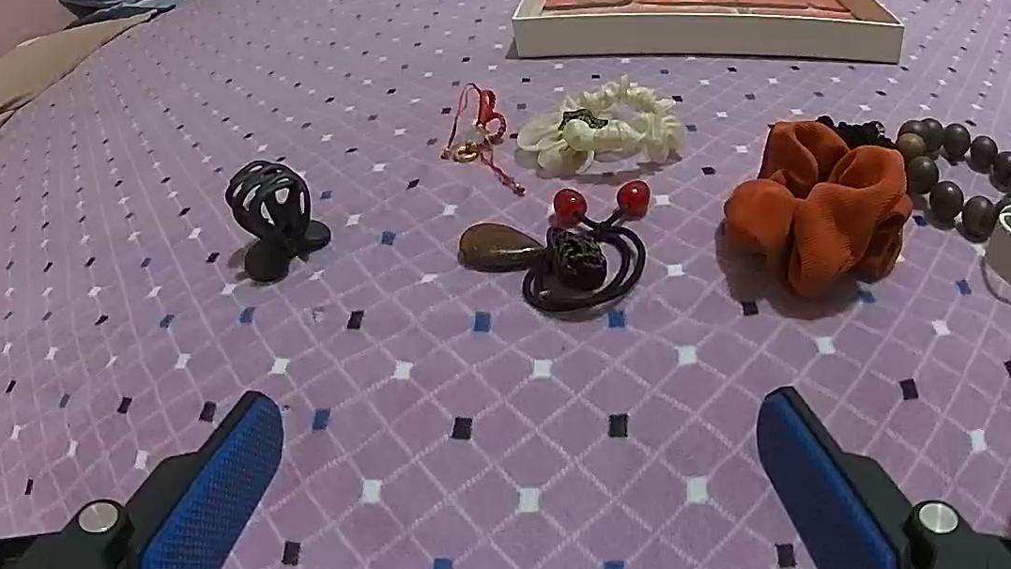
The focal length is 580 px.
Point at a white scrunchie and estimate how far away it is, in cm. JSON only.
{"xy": [649, 129], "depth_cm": 30.2}
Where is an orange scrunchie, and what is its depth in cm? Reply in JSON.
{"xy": [826, 209], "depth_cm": 19.3}
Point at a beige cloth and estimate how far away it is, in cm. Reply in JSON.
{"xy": [65, 53], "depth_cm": 87.8}
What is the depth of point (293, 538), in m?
0.165
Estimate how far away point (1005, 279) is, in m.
0.189
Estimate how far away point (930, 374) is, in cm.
17.0
